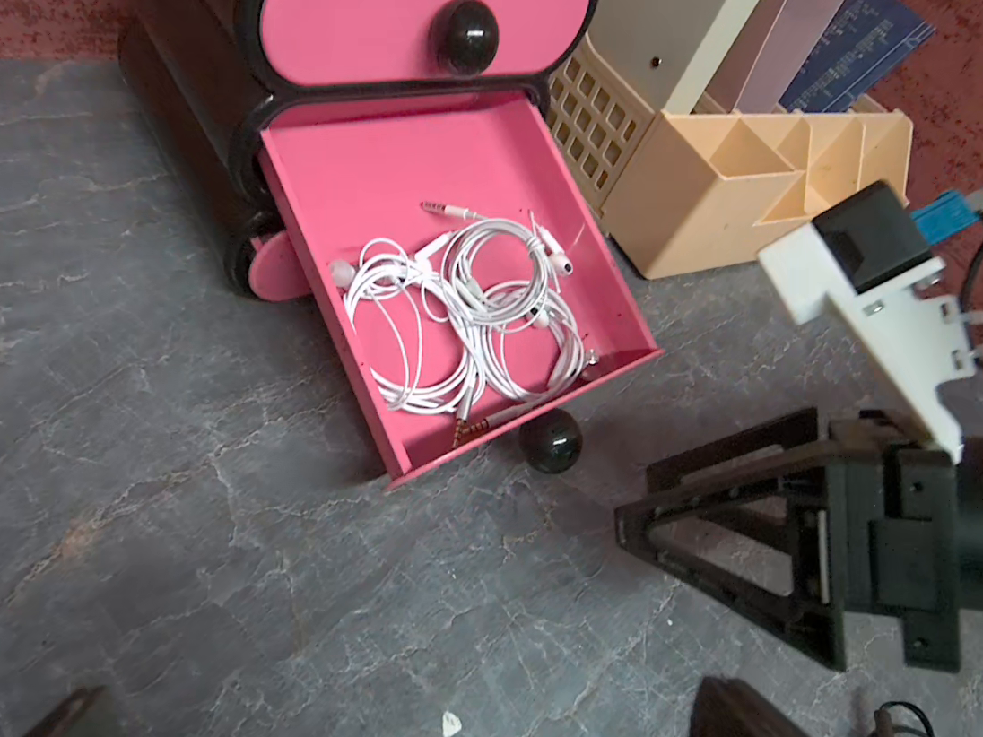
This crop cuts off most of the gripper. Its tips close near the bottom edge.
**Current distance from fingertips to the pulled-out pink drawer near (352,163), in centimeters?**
26.6

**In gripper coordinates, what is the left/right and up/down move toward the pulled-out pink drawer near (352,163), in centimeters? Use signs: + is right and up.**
(-2.9, 3.6)

